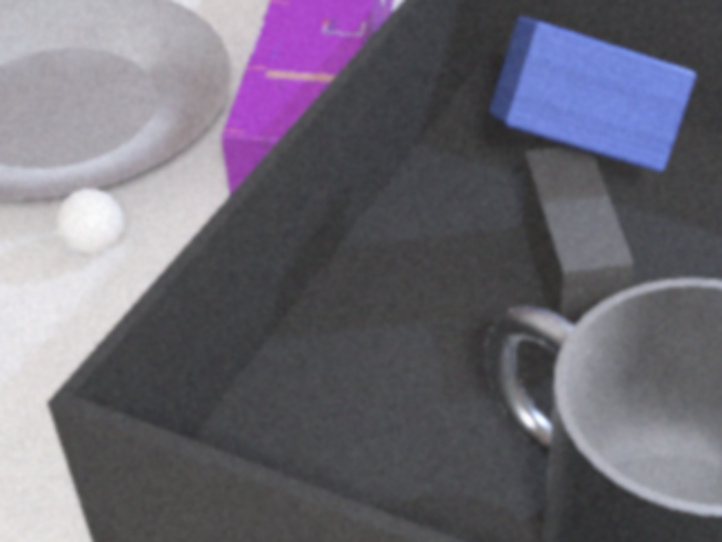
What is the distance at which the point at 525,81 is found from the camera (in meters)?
0.501

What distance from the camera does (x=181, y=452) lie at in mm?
396

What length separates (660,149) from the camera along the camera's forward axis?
51.2cm

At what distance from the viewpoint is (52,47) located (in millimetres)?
662

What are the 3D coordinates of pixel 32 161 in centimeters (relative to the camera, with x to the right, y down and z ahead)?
(-13.7, -4.6, 60.4)

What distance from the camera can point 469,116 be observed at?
2.018 feet

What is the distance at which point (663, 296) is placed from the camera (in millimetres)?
413

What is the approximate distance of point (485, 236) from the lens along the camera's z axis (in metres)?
0.559

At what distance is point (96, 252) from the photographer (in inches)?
22.07

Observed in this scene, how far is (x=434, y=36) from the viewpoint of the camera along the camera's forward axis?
1.911ft
